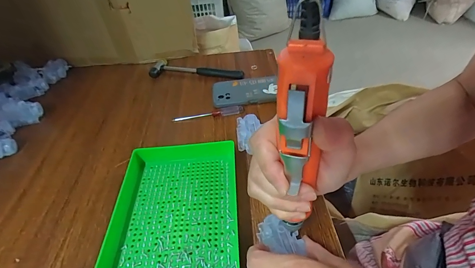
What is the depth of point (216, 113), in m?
0.49
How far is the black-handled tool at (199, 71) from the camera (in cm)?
60.9
